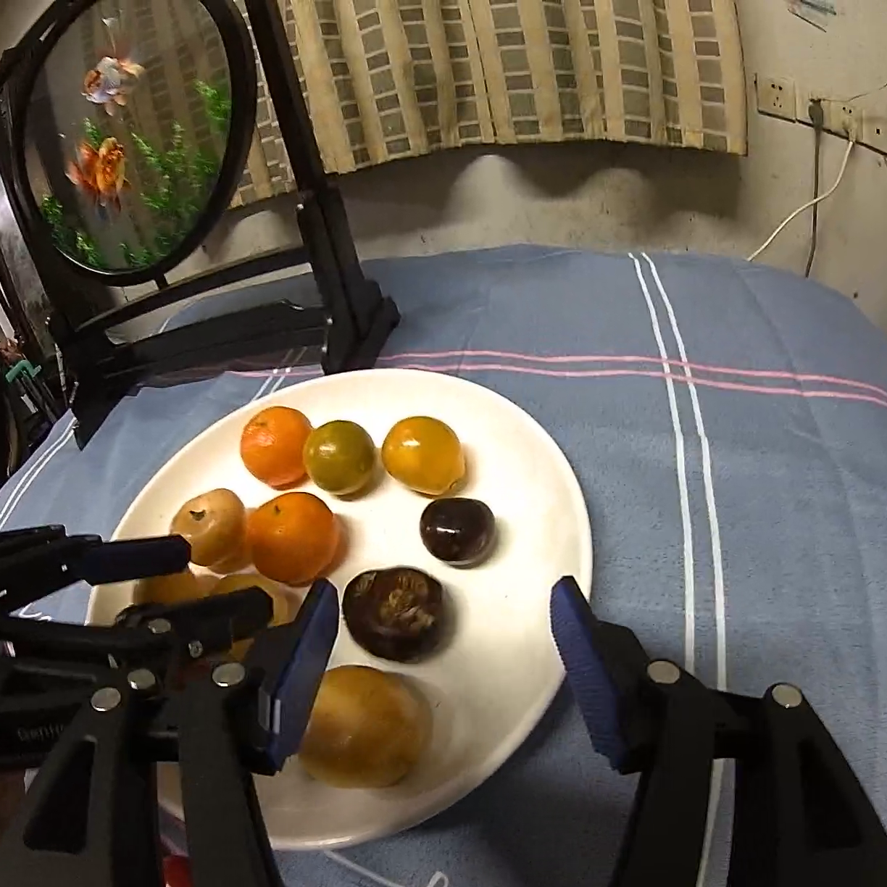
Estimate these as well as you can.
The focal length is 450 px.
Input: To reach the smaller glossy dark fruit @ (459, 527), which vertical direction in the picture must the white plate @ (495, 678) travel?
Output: up
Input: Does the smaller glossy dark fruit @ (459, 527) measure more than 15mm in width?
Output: yep
